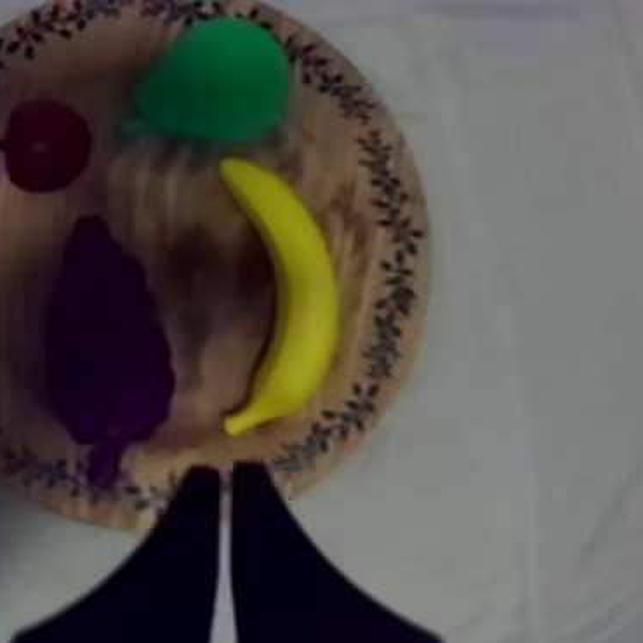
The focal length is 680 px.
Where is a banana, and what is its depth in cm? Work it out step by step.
Position in the image: (294, 296)
Opposite edges: (278, 178), (283, 416)
Span in pixels = sqrt((283 - 278)**2 + (416 - 178)**2) = 238 px
Real span ~ 12.3 cm
Distance = focal length * real span / span in pixels = 680 * 12.3 / 238 = 35.1 cm
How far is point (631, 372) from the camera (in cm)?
43.8
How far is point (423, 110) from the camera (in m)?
0.383
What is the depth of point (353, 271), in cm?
37.6
